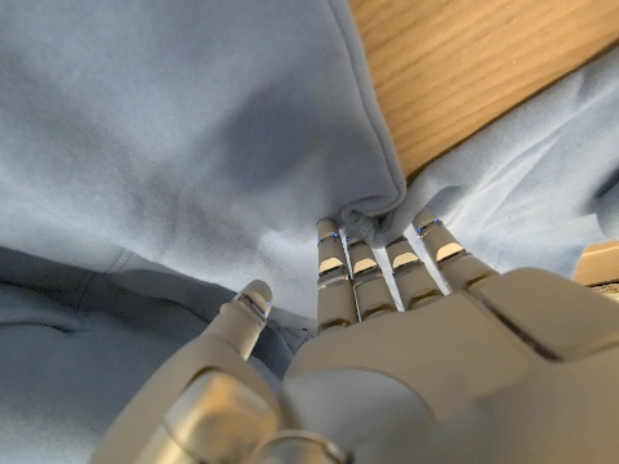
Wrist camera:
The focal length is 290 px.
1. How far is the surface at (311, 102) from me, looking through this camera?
~11.7 centimetres
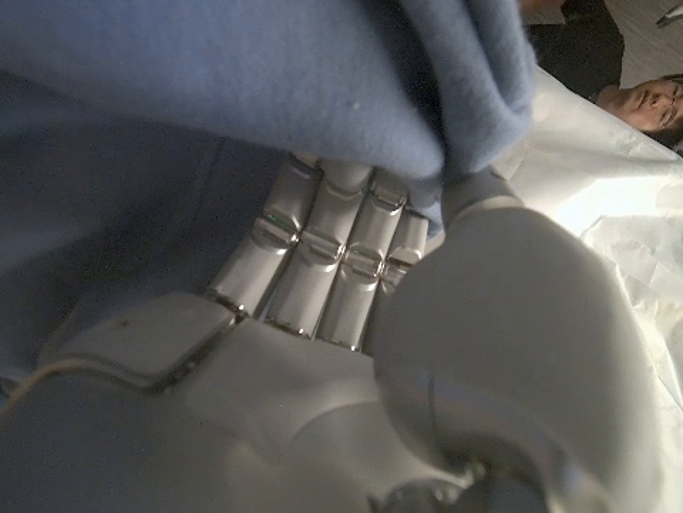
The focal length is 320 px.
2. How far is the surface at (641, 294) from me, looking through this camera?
~53.6 centimetres
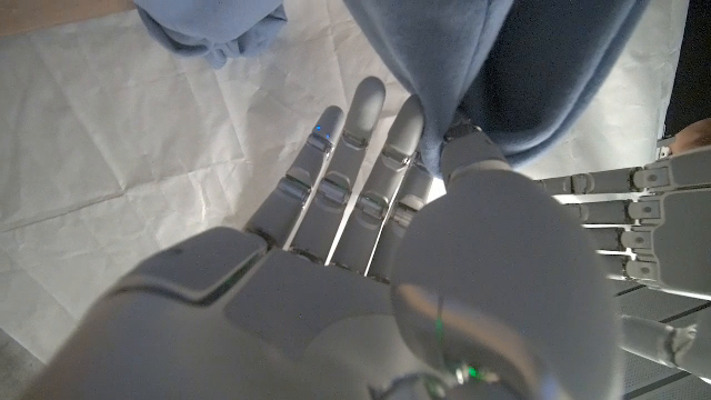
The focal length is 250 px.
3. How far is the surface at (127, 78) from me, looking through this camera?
~44.8 centimetres
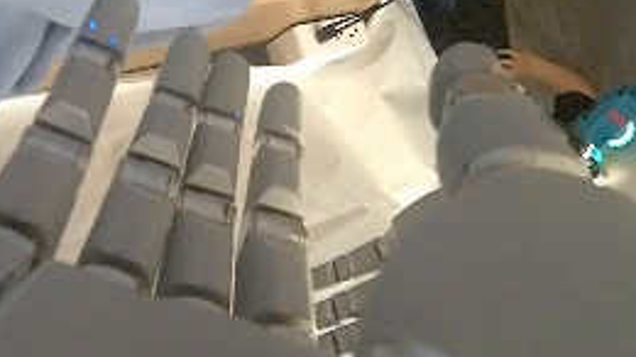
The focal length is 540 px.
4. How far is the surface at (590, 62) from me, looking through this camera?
~167.3 centimetres
